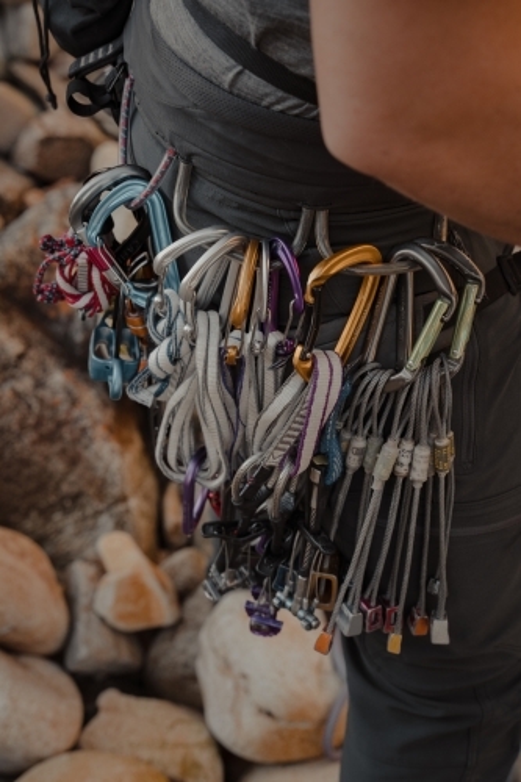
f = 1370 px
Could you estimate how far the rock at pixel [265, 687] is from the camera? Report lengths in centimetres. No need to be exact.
It's about 155 centimetres away.
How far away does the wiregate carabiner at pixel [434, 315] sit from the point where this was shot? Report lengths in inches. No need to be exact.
Looks like 39 inches.
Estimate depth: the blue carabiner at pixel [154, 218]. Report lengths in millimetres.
I'd say 1042 millimetres.
